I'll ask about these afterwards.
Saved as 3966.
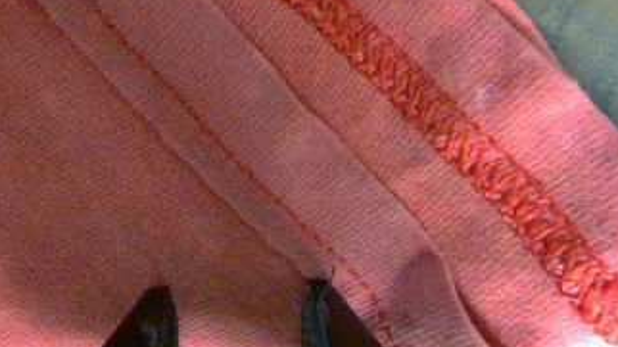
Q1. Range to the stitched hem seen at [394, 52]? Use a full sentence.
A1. The camera's distance to the stitched hem seen at [394, 52] comes out to 89 mm.

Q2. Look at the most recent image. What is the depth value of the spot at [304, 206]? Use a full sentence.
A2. From the look of it, the spot at [304, 206] is 96 mm from the camera.

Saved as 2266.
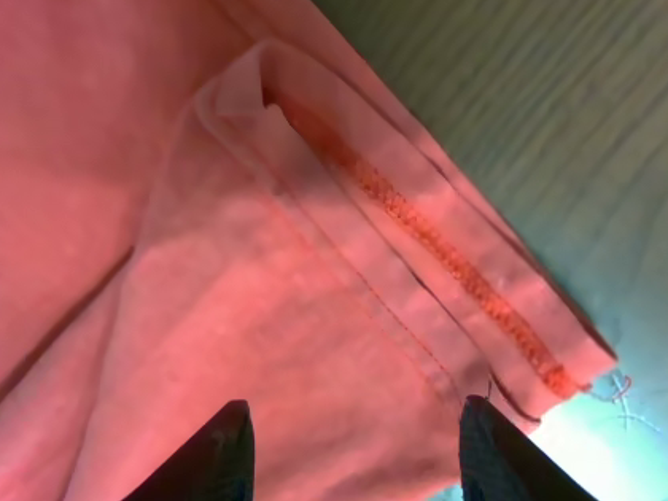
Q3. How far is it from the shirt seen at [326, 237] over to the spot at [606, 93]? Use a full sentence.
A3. The distance separating the shirt seen at [326, 237] and the spot at [606, 93] is roughly 87 mm.

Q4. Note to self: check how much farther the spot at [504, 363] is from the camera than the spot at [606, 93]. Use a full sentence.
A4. Seen from the camera, the spot at [504, 363] lies further off than the spot at [606, 93] by about 21 mm.

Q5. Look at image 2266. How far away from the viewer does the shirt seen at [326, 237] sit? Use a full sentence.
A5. The shirt seen at [326, 237] has a depth from the camera of 154 mm.

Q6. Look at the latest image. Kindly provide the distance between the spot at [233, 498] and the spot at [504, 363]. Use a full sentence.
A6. The 3D distance between the spot at [233, 498] and the spot at [504, 363] comes to 103 mm.

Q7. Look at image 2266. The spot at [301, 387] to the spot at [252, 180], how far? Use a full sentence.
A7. Going straight from the spot at [301, 387] to the spot at [252, 180] covers 67 mm.

